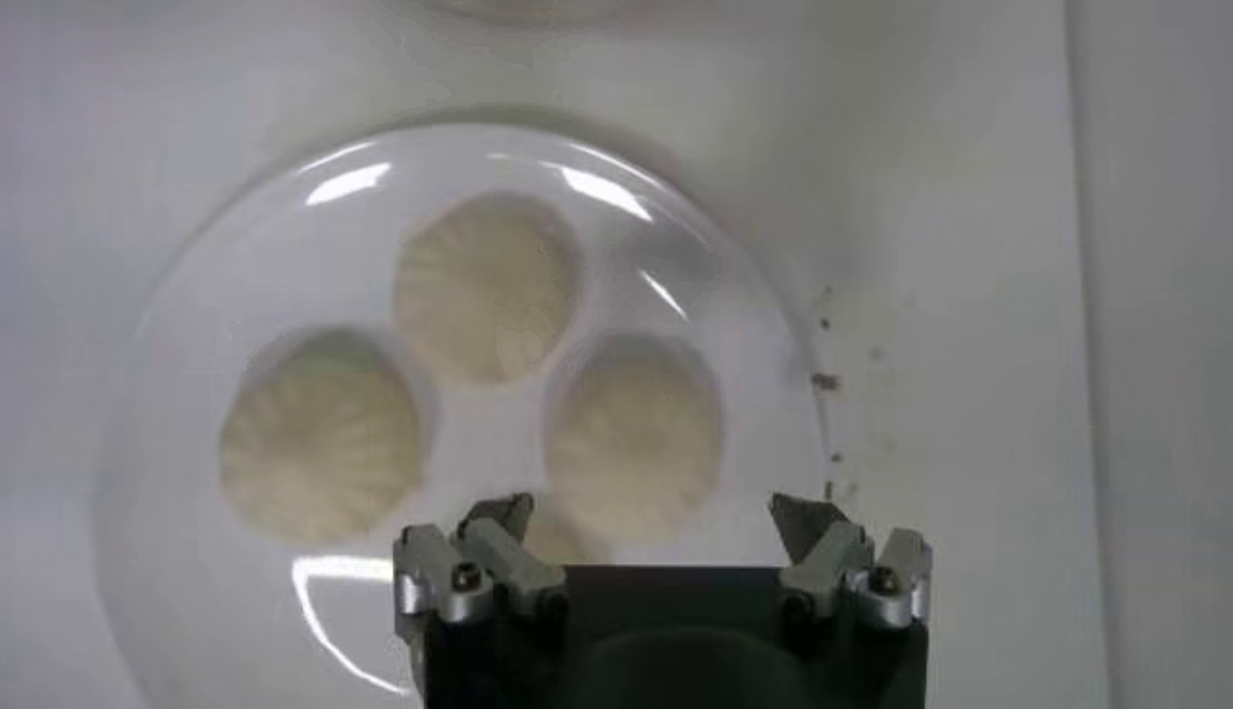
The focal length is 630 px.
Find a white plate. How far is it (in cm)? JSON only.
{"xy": [251, 617], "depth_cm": 26.9}
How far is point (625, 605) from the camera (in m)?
0.15
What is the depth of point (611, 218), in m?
0.28
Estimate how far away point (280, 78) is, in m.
0.29
